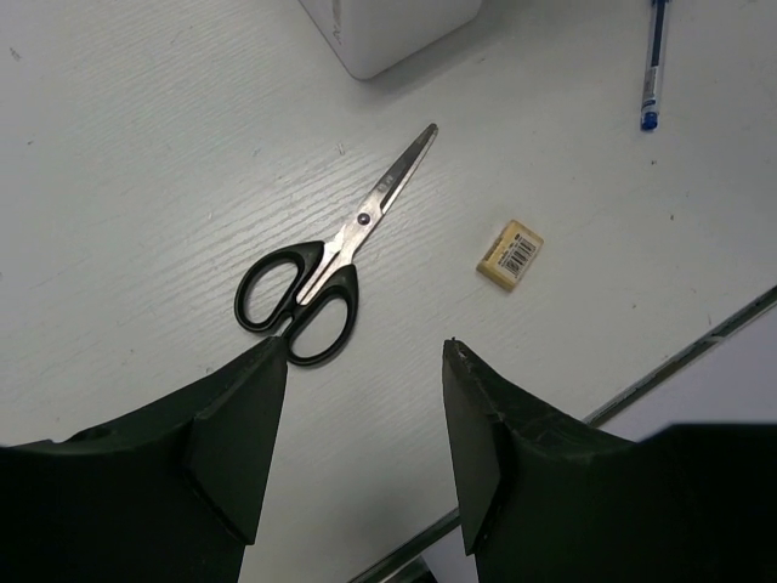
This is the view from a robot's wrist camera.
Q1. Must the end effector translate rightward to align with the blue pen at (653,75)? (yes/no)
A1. yes

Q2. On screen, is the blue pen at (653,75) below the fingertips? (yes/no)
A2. no

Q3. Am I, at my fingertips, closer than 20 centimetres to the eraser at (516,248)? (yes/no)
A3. yes

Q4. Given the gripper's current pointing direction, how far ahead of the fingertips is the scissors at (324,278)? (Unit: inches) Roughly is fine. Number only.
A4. 4

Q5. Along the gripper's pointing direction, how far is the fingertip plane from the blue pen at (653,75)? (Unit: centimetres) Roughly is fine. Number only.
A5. 21

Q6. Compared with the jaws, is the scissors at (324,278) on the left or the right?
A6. left

